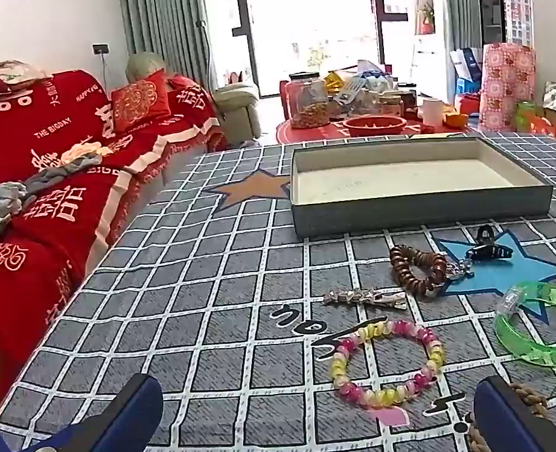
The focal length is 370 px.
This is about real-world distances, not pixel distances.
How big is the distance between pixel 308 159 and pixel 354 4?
4.57m

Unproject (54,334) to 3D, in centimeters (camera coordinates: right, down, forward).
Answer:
(-20.4, 8.9, 28.1)

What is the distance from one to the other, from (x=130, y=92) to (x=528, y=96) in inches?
109.78

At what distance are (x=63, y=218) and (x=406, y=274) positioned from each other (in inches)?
39.60

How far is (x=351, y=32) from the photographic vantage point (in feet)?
14.14

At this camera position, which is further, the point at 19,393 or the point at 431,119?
the point at 431,119

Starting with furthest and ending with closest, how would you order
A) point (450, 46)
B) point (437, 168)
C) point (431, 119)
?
point (450, 46) > point (431, 119) > point (437, 168)

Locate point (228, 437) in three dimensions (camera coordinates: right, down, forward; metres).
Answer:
(-0.029, 0.113, 0.177)

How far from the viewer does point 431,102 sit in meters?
1.19

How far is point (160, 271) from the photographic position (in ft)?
1.17

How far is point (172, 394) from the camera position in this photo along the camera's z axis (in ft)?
0.70

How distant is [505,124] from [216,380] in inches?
113.44

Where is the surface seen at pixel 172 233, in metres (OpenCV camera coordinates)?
(-0.126, 0.007, 0.434)

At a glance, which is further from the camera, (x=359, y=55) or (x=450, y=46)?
(x=359, y=55)

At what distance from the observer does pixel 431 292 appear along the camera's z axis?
10.25 inches

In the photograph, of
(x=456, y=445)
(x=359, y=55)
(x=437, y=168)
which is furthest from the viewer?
(x=359, y=55)

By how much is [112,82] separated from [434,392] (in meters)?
3.37

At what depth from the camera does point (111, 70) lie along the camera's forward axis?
2.85 metres

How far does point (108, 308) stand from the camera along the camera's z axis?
12.35 inches

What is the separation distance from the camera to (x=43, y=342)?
27.1cm

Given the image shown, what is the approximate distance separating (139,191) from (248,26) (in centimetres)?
392.7

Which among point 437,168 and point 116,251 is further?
point 437,168

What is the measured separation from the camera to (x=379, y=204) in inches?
13.56
